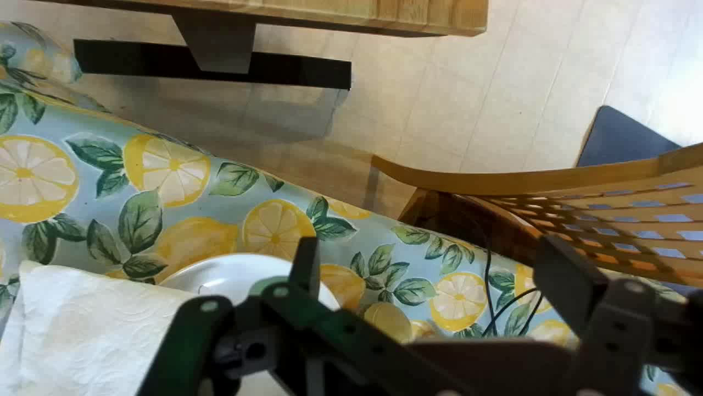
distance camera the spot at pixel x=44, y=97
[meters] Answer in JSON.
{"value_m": 0.348}
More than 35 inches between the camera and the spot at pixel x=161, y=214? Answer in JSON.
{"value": false}
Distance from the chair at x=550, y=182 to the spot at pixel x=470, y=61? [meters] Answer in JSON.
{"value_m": 0.802}
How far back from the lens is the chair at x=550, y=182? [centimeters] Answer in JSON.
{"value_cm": 55.5}
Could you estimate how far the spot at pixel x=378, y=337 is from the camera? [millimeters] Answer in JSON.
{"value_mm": 89}
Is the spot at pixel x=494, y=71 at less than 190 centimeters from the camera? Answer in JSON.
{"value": true}
